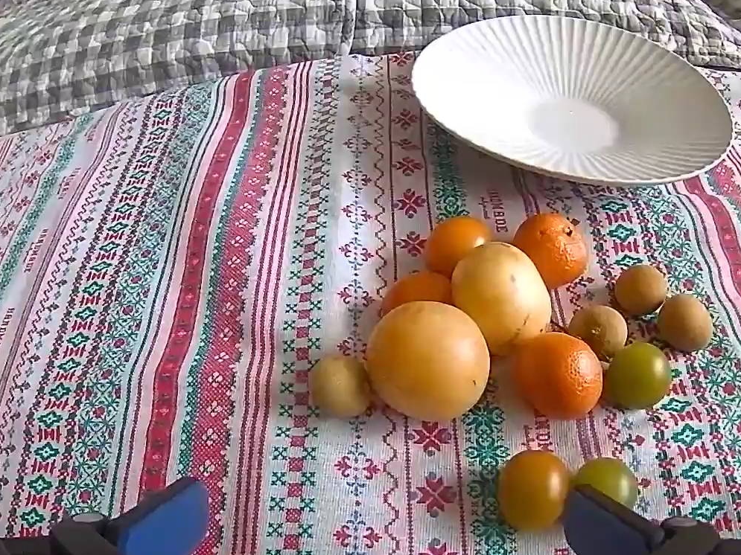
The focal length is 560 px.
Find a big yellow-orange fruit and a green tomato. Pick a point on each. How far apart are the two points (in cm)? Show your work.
Big yellow-orange fruit: pixel (425, 350), depth ~ 21.1 cm
Green tomato: pixel (608, 472), depth ~ 19.9 cm
Offset in the image plane ~ 8.4 cm
Depth offset = 21.1 - 19.9 = 1.2 cm
Total distance = sqrt(offset in the image plane**2 + depth offset**2) = sqrt(8.4**2 + 1.2**2) = 8.5 cm
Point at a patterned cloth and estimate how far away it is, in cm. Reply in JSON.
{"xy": [123, 297], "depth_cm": 28.9}
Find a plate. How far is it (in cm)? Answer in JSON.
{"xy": [574, 99], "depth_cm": 34.8}
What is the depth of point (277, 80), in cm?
37.8
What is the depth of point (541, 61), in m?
0.355
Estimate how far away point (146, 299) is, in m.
0.287
